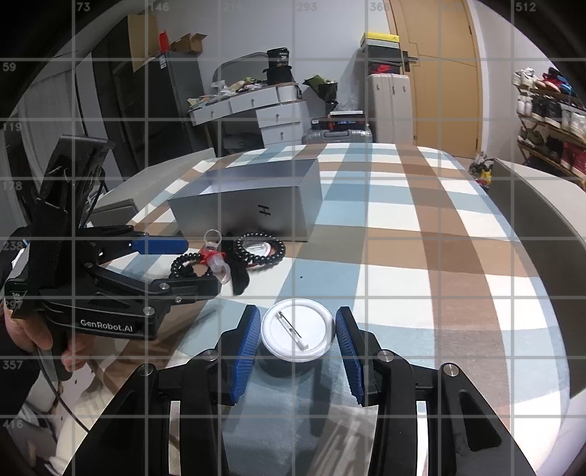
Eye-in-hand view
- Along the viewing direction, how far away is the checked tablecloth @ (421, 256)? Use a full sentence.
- The z-distance from the camera to the checked tablecloth @ (421, 256) is 7.8in.
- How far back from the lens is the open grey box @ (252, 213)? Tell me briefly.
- The depth of the open grey box @ (252, 213) is 9.3in.
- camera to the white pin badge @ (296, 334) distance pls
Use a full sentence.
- The range from the camera to the white pin badge @ (296, 334) is 4.5in.
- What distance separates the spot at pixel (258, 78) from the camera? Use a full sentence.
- The camera sees the spot at pixel (258, 78) at a depth of 61.9in.
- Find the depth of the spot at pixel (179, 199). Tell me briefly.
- The depth of the spot at pixel (179, 199) is 9.8in.
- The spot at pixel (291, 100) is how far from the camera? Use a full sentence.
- The spot at pixel (291, 100) lies at roughly 56.2in from the camera.
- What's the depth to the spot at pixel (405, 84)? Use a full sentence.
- In camera coordinates, the spot at pixel (405, 84) has a depth of 43.1in.
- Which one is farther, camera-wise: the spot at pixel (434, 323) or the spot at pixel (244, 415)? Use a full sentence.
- Comparing the spot at pixel (434, 323) with the spot at pixel (244, 415), the object at greater depth is the spot at pixel (434, 323).
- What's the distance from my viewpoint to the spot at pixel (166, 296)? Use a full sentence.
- Looking through the camera, the spot at pixel (166, 296) is about 4.8in away.
